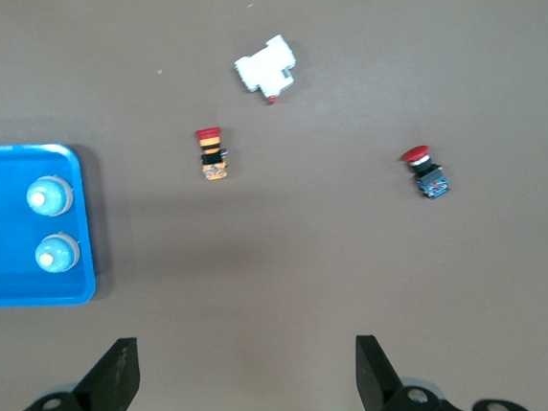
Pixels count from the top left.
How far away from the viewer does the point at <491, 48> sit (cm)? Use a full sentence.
From the viewpoint of this photo, the point at <491, 48> is 54.2 cm away.
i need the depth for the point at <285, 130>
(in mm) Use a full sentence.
The camera is separated from the point at <285, 130> by 574 mm.
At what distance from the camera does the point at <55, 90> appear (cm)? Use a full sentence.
The z-distance from the camera to the point at <55, 90> is 57.3 cm.
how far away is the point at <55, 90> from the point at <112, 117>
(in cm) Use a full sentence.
Taking depth into account, the point at <112, 117> and the point at <55, 90> are 9.8 cm apart.
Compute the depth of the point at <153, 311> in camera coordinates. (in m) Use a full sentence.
The z-distance from the camera to the point at <153, 311> is 0.635 m.
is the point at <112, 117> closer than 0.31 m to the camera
no
